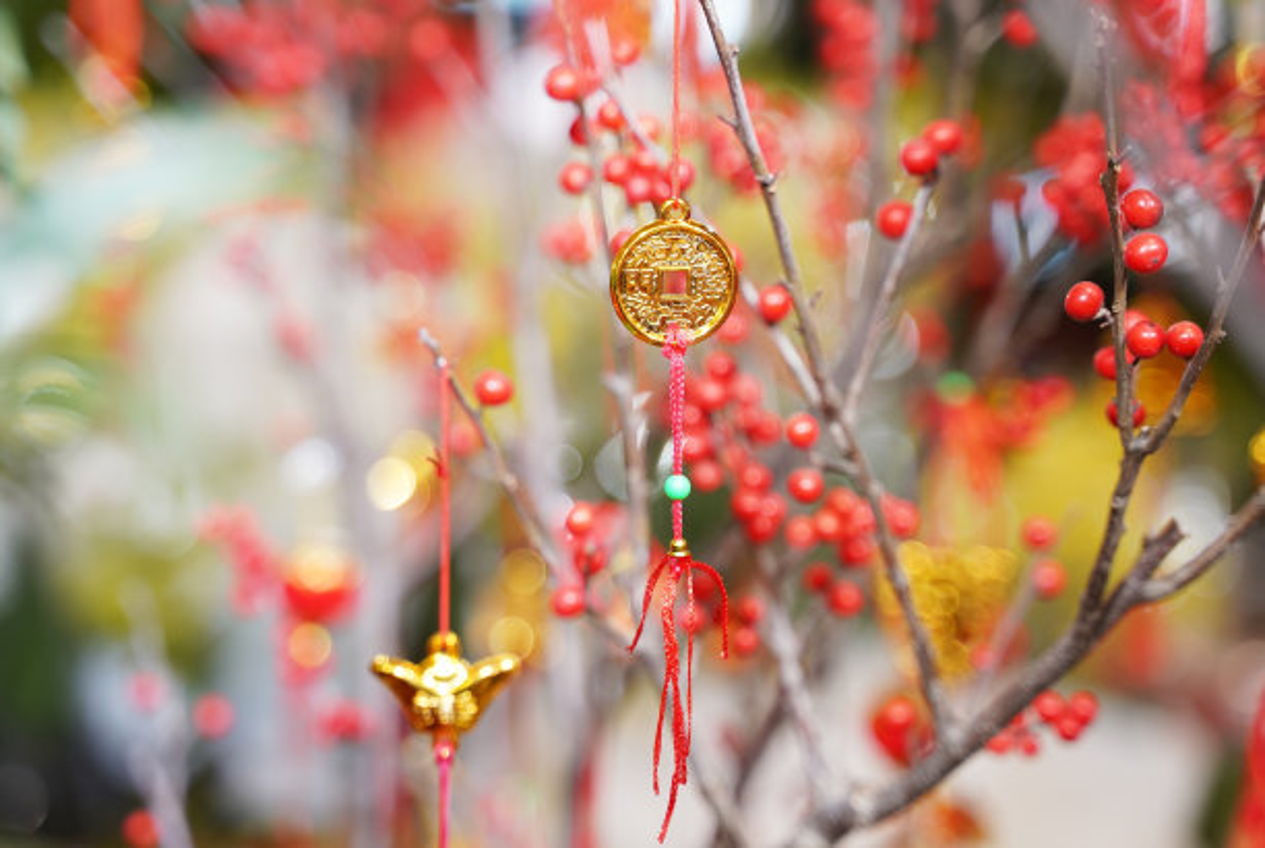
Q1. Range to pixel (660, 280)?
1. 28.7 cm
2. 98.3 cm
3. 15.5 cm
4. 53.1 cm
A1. 1

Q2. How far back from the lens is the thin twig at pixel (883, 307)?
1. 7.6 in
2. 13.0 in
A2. 2

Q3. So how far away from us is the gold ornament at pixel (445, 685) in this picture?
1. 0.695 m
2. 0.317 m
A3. 2

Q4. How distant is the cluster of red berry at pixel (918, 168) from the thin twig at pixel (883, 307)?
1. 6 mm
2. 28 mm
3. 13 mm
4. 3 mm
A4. 2

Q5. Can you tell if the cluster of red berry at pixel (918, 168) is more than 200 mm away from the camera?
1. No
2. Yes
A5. 2

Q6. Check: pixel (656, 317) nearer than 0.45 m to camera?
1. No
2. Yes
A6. 2

